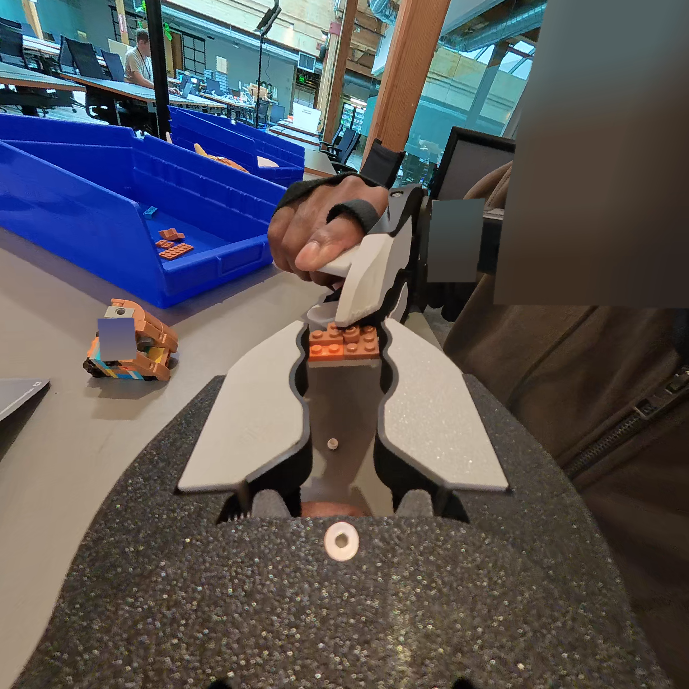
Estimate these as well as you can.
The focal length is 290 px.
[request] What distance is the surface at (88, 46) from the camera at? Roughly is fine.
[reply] 330 centimeters
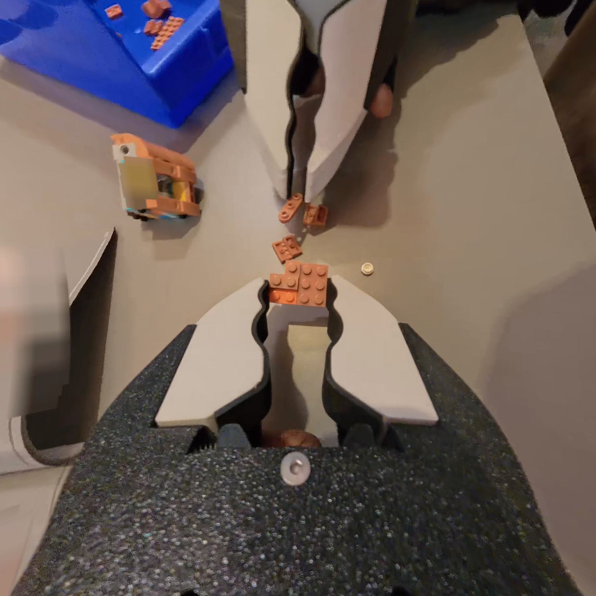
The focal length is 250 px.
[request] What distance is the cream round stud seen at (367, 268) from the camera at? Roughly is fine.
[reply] 17 centimeters
